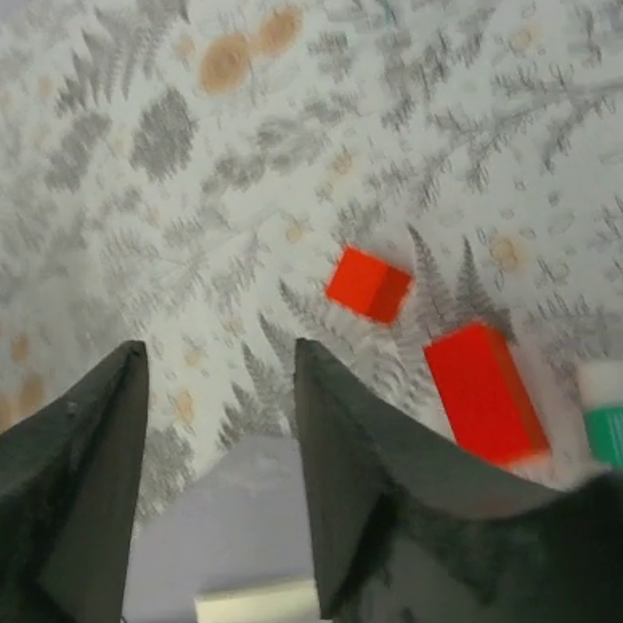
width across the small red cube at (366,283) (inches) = 1.3
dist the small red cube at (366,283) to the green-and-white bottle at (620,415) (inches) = 4.1
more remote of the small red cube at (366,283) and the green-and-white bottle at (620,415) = small red cube
